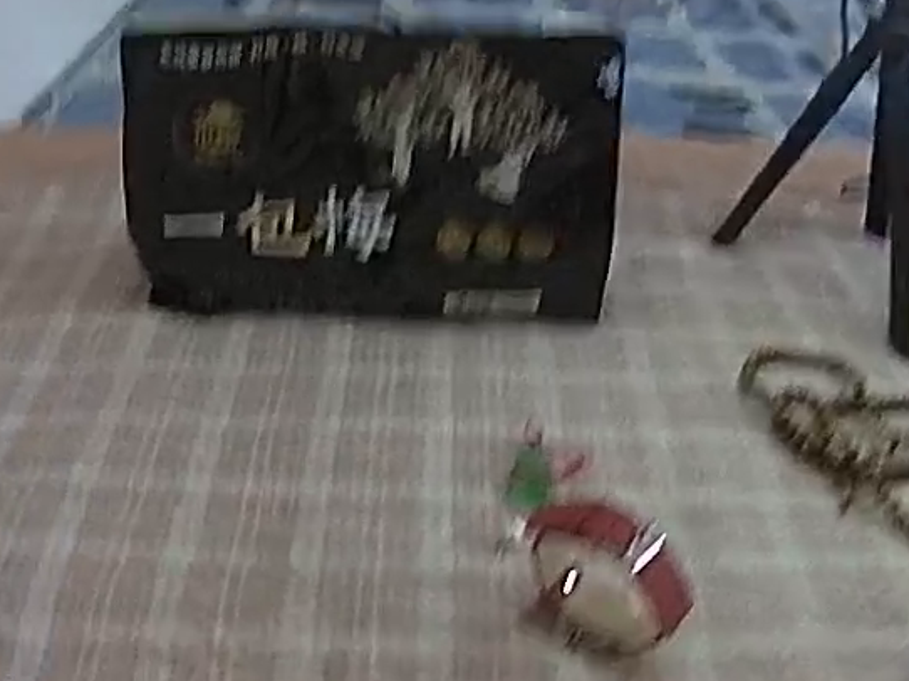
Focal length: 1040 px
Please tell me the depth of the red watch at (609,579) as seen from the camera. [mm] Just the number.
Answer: 340
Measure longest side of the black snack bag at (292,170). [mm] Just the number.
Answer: 235
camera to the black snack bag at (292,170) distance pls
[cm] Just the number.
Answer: 47.9
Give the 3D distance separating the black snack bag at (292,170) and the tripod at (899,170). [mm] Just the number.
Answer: 314
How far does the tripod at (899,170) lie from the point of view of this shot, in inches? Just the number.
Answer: 19.5
